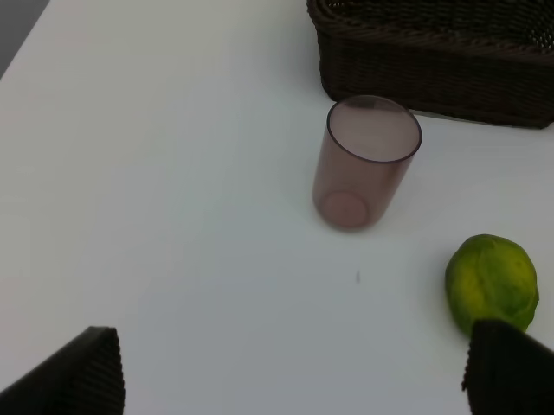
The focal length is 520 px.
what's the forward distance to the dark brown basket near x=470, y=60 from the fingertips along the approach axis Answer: approx. 37.0 centimetres
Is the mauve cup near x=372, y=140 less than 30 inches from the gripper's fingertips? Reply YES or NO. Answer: YES
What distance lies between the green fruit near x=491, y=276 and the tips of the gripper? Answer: approx. 27.6 centimetres
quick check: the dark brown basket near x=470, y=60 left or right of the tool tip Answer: right
